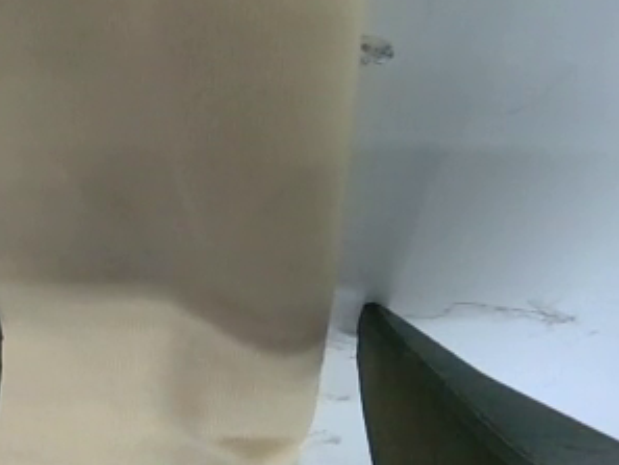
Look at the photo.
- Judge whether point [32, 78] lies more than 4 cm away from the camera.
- yes
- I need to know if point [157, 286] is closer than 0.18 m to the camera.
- yes
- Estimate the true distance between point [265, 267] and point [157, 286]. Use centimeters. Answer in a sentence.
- The actual distance between point [265, 267] and point [157, 286] is close to 2.0 cm.
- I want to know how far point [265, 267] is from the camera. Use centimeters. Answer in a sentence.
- Point [265, 267] appears at a camera distance of 12.8 cm.
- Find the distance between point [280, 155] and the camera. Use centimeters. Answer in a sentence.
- The depth of point [280, 155] is 10.9 cm.
